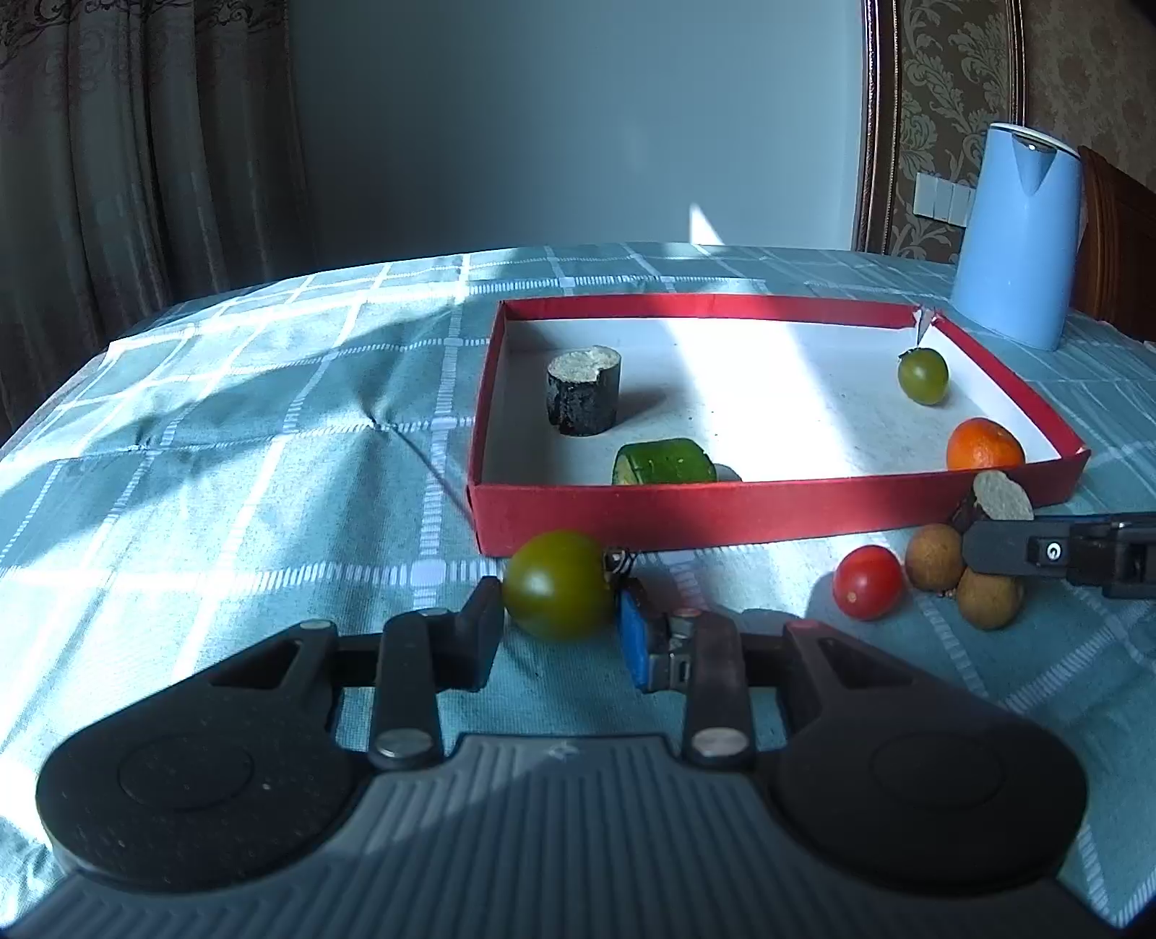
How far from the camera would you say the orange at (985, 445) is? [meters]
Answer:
0.193 meters
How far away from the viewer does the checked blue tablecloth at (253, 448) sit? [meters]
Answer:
0.252 meters
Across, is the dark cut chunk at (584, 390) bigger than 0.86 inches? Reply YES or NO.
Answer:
YES
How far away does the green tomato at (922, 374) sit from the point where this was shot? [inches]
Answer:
10.5 inches
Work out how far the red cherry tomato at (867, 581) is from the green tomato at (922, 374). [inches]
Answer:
7.3 inches
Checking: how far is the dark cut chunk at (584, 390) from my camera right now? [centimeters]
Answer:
24.0 centimeters
